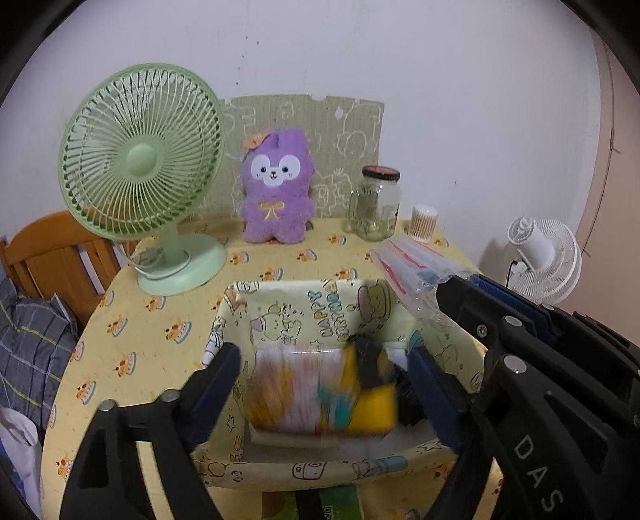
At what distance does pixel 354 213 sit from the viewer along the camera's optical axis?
0.471 metres

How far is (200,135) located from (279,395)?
288 mm

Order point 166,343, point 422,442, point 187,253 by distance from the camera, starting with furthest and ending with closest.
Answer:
1. point 187,253
2. point 166,343
3. point 422,442

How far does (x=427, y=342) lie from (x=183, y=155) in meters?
0.327

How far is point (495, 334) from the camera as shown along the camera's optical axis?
0.217 ft

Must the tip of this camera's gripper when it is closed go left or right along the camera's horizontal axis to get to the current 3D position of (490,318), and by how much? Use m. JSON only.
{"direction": "right", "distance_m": 0.063}

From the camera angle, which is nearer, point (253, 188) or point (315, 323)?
point (315, 323)

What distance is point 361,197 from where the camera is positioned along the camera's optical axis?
43.9 centimetres

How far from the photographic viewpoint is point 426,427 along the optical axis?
0.621ft

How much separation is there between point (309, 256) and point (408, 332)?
22.9 centimetres

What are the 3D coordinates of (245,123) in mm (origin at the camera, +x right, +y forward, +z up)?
(-156, 403, 312)

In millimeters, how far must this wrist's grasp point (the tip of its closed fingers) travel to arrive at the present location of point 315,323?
98

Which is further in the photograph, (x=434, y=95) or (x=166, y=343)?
(x=434, y=95)

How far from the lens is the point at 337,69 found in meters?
0.357

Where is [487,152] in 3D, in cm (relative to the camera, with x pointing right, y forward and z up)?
(44.3, 49.1, 34.3)

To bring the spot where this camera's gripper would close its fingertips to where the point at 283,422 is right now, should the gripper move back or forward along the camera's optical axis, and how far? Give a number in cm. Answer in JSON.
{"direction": "forward", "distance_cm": 4.0}

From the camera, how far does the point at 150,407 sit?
64 mm

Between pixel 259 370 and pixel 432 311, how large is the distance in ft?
0.546

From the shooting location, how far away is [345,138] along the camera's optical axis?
1.489 ft

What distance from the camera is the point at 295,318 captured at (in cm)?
22.3

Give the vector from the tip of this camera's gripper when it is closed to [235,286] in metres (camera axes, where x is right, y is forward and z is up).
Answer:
(-0.074, 0.070, 0.029)

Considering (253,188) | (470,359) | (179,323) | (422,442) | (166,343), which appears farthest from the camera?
(253,188)

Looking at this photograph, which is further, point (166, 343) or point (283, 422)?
point (166, 343)

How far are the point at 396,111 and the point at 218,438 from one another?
0.596 m

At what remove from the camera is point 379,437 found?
0.604 feet

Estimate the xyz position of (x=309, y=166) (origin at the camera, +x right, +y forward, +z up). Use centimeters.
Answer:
(-2.5, 41.9, 20.7)

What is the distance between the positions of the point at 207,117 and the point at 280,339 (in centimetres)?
26.4
